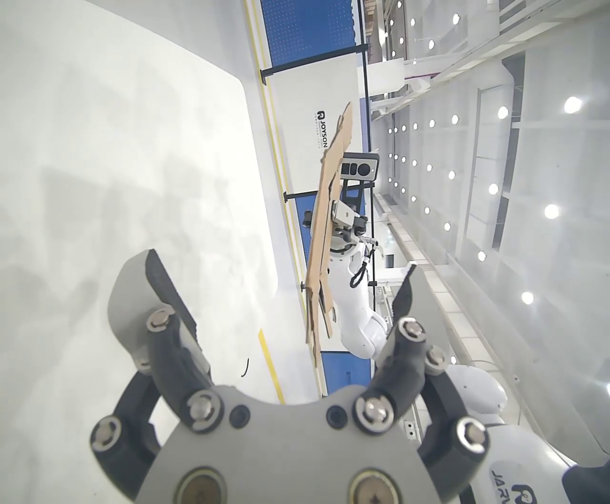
How far away does pixel (317, 8) sit from the point where this was shot in cm? No need to be exact. Number only.
214

How far apart are pixel (292, 22) and pixel (301, 60) in real space, point to point in cm? No need to be exact. Number only.
37

In terms of depth, which comes first from the camera: pixel (224, 445) or pixel (292, 22)?
pixel (224, 445)

how much deeper in the frame is pixel (391, 171) than pixel (301, 60)
Report lengths in cm. No need to be exact. Number only.
463

